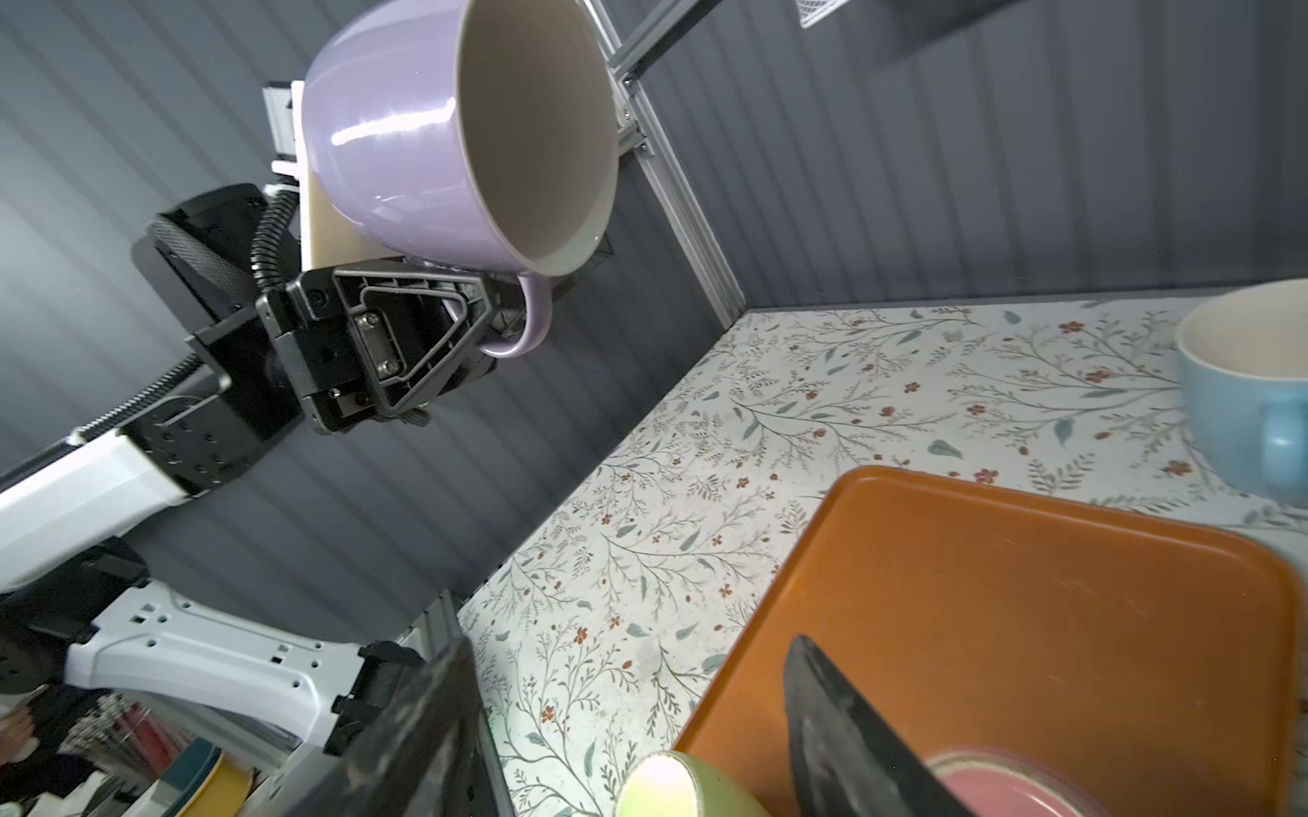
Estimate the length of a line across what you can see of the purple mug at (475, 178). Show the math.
Physical span ≈ 10.8 cm
Edge pixels: (319, 178), (616, 178)
Apparent span = 616 − 319 = 297 px
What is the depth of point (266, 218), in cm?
24.5
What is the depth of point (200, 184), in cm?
55.8
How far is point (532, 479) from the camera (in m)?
0.813
